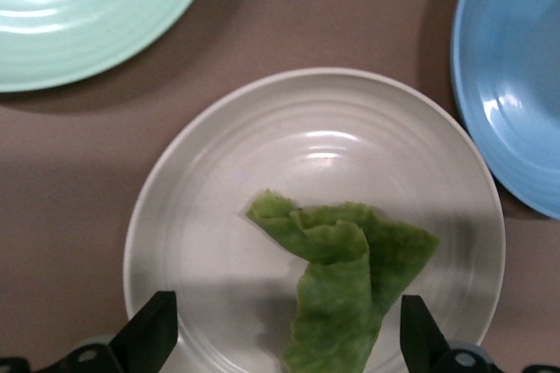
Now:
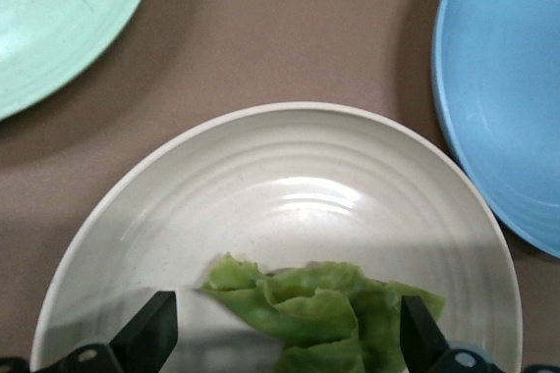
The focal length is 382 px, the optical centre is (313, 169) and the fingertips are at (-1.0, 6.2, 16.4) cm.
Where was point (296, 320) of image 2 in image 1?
[320, 244]
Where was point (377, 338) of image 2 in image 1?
[384, 265]
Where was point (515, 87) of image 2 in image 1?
[527, 61]
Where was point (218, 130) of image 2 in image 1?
[266, 88]
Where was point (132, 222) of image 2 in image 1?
[193, 159]
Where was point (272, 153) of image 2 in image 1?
[307, 109]
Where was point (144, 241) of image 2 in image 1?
[202, 175]
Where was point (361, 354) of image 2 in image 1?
[369, 274]
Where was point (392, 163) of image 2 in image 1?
[408, 124]
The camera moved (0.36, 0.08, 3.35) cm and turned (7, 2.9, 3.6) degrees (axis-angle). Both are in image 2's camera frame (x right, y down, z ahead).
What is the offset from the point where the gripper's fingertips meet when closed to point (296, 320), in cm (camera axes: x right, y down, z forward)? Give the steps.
Match in image 1: (320, 244)
Lens distortion: small
Without the rotation = (320, 244) rotated by (-7, -2.9, -3.6) degrees = (307, 294)
Disparity in y = 294 - 320 = -26 px
Pixels from centre = 294 - 169 = 125 px
Depth = (focal length * move down - pixels from centre * move ahead) / disparity = (382 * 0.08 - 125 * 3.35) / (-26) = (30.56 - 418.75) / (-26) = -388.19 / (-26) = 14.9 cm
Right of the camera = (x - centre x) * depth / focal length = (296 - 313) * 14.9 / 382 = -0.7 cm
Down from the camera = (y - centre y) * depth / focal length = (320 - 169) * 14.9 / 382 = 5.9 cm
Offset = (right, down, depth) - fingertips = (-0.7, 5.9, 14.9) - (-1.0, 6.2, 16.4) = (0.3, -0.3, -1.5) cm
Between the fingers? yes
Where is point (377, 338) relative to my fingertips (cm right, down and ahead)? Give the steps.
Match in image 1: (384, 265)
Lens distortion: small
Without the rotation = (384, 265) rotated by (-7, -2.9, -3.6) degrees = (374, 311)
Disparity in y = 311 - 338 = -27 px
Pixels from centre = 311 - 169 = 142 px
Depth = (focal length * move down - pixels from centre * move ahead) / disparity = (382 * 0.08 - 142 * 3.35) / (-27) = (30.56 - 475.7) / (-27) = -445.14 / (-27) = 16.5 cm
Right of the camera = (x - centre x) * depth / focal length = (377 - 313) * 16.5 / 382 = 2.8 cm
Down from the camera = (y - centre y) * depth / focal length = (338 - 169) * 16.5 / 382 = 7.3 cm
Offset = (right, down, depth) - fingertips = (2.8, 7.3, 16.5) - (-1.0, 6.2, 16.4) = (3.8, 1.1, 0.1) cm
Between the fingers? maybe
